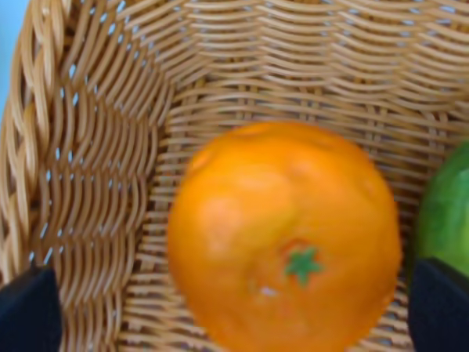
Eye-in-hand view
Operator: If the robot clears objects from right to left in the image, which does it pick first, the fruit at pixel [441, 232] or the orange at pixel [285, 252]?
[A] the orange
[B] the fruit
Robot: B
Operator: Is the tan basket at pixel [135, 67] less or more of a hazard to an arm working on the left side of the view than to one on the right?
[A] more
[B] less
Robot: A
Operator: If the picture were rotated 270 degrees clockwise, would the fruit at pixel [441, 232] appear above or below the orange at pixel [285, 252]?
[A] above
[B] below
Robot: A
